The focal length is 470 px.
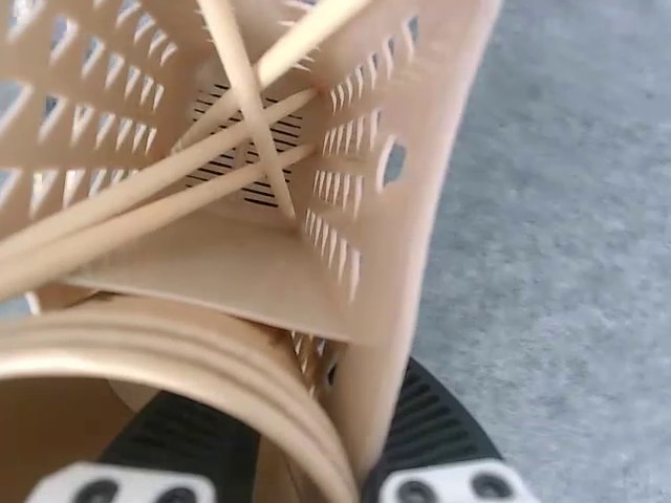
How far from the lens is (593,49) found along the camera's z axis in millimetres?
232

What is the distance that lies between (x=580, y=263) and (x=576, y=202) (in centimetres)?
3.2

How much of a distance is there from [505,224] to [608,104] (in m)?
0.077

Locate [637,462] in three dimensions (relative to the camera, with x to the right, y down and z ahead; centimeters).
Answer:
(17.9, 12.6, 27.7)

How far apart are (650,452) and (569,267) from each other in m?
0.129

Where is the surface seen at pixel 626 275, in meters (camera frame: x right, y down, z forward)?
(0.155, 0.015, 0.252)

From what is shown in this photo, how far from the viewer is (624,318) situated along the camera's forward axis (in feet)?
0.843

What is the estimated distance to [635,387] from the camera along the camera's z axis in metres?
0.266

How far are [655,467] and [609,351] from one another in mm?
87

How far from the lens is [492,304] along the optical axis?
0.806 ft

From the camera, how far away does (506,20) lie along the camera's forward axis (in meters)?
0.225

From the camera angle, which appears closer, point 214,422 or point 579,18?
point 214,422

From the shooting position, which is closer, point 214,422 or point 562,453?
point 214,422

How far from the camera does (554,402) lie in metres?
0.261

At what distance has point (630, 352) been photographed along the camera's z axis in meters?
0.261

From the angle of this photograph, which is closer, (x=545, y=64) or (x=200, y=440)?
(x=200, y=440)

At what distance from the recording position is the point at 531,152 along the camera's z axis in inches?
9.27
